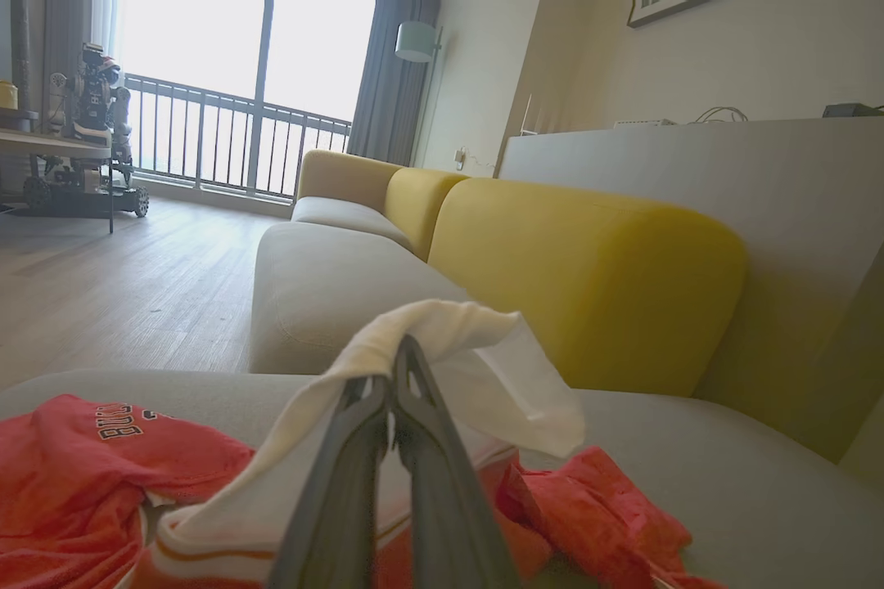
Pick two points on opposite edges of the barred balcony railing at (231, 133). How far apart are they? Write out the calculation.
Actual size: about 71.9 cm
Edges: (220, 187), (239, 96)
Apparent size = sqrt((239 - 220)^2 + (187 - 96)^2) = 93 px
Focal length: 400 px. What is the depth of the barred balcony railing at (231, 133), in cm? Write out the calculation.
Distance = focal length * actual size / apparent size = 400 * 71.9 / 93 = 309.2 cm
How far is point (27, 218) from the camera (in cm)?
199.2
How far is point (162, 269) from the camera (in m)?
1.699
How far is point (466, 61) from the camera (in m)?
2.355
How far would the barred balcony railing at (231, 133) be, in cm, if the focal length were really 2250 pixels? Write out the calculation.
Distance = focal length * actual size / apparent size = 2250 * 71.9 / 93 = 1739.5 cm
